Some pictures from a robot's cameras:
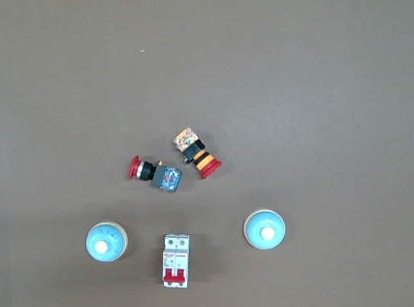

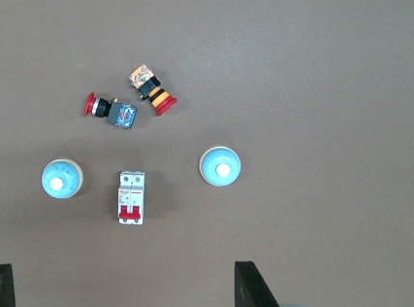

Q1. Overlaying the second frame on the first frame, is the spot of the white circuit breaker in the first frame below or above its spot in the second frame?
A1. Below.

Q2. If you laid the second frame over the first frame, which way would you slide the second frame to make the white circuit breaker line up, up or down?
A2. Down.

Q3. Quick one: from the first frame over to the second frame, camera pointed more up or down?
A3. Down.

